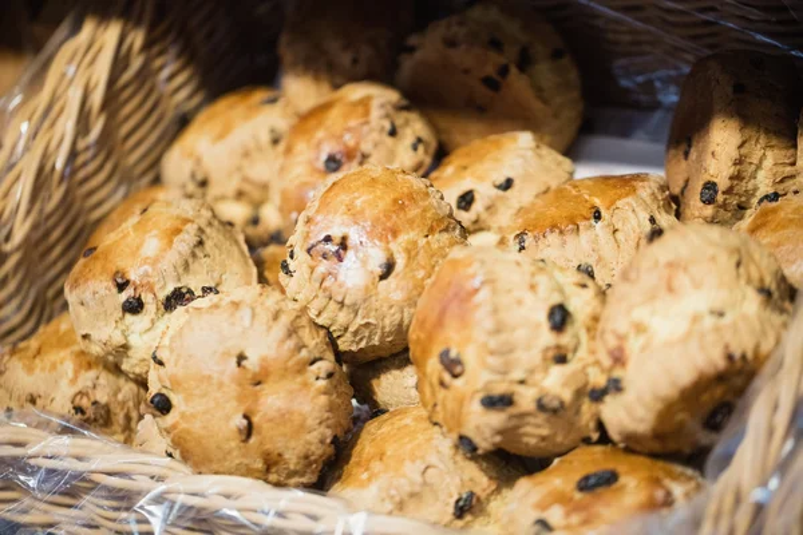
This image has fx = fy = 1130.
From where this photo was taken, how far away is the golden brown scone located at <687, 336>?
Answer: Approx. 325 millimeters.
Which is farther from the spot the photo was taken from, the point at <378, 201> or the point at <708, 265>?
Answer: The point at <378, 201>.
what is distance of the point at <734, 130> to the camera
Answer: Approx. 419 millimeters.
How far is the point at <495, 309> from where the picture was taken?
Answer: Approx. 343 millimeters.
